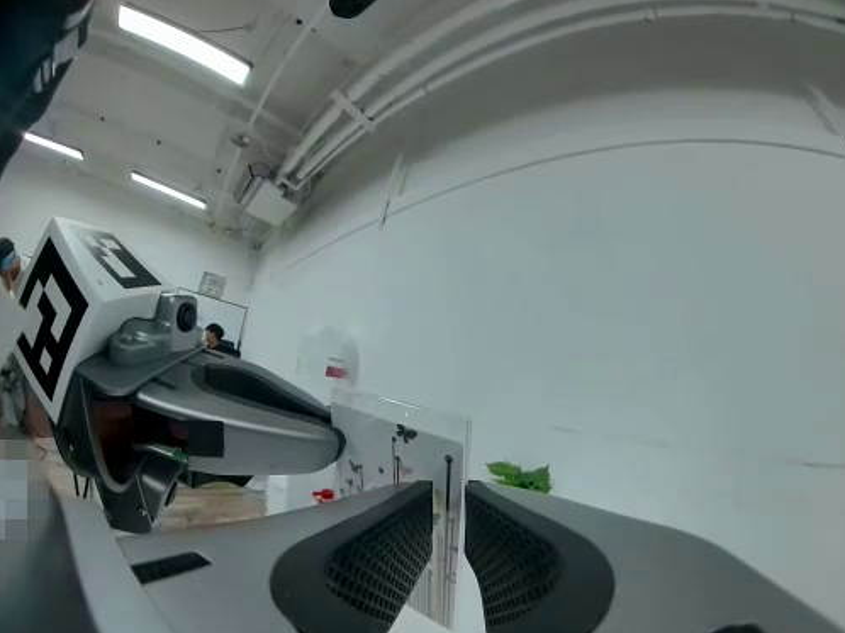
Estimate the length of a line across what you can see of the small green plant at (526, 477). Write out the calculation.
Real size ≈ 17.3 cm
Endpoints: (491, 474), (551, 480)
Apparent size = √((551 - 491)² + (480 - 474)²) = 60 px
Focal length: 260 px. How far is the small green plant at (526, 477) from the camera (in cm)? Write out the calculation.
Distance = focal length · real size / apparent size = 260 · 17.3 / 60 = 75.0 cm
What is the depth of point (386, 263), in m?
1.387
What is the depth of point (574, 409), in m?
0.698
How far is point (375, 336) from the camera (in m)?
1.290
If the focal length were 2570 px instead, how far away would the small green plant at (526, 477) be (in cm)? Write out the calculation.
Distance = focal length · real size / apparent size = 2570 · 17.3 / 60 = 741.0 cm
